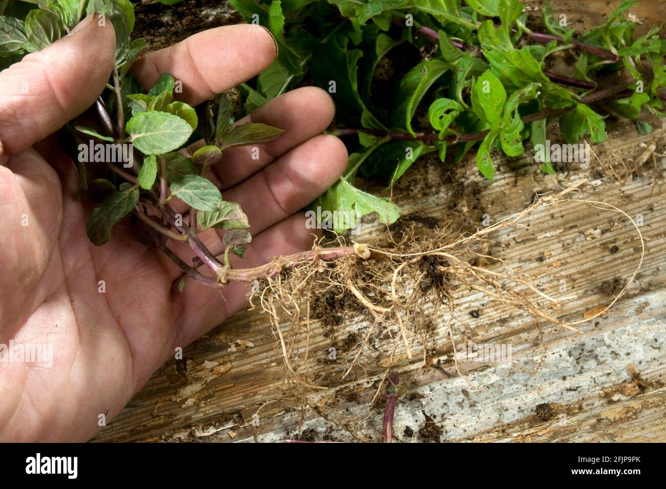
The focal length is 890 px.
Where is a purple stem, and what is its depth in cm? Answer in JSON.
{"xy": [547, 74], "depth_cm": 37.7}
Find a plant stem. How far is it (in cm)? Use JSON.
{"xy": [479, 135], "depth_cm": 37.1}
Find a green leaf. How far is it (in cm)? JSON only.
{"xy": [355, 204], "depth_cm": 36.5}
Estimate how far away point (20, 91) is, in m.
0.31
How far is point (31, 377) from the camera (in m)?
0.33
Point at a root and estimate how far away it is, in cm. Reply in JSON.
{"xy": [394, 297], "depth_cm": 34.4}
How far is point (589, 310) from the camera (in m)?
0.39
